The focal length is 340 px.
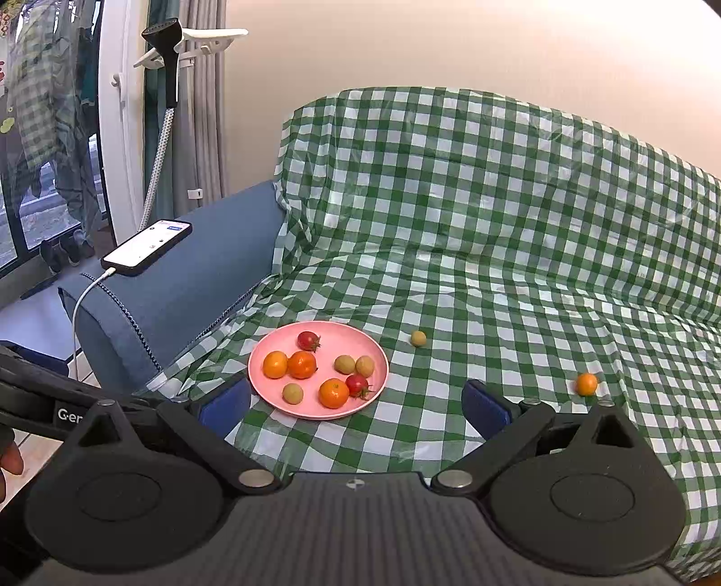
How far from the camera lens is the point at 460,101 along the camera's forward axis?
0.705 m

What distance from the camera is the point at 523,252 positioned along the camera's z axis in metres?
0.765

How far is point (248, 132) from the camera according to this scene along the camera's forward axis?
1.064m

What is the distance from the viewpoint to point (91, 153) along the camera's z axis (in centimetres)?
136.9

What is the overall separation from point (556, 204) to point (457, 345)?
1.519ft

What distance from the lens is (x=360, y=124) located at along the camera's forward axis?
77.6 cm

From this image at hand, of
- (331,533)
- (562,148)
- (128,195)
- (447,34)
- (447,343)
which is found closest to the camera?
(331,533)

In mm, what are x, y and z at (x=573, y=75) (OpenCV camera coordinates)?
(616, -641, 640)

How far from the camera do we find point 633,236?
25.62 inches

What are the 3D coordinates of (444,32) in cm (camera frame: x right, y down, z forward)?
(25.4, -76.9, 70.9)

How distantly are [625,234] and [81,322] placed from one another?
1.132 meters

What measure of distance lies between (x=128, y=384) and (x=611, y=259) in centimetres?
104.9

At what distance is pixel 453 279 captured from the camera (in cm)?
75.8

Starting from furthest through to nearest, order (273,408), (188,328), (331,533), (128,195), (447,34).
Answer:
(128,195)
(447,34)
(188,328)
(273,408)
(331,533)

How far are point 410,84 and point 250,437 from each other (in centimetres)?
96.0

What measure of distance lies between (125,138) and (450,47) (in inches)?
43.54

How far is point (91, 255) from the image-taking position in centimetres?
185.4

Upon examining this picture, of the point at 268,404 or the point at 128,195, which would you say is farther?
the point at 128,195

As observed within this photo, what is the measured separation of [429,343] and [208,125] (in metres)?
1.016

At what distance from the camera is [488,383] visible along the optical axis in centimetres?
49.3

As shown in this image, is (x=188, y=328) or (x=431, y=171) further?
(x=431, y=171)

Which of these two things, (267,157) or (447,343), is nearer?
(447,343)

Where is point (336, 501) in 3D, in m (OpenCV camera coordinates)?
(-0.003, 0.035, 0.052)
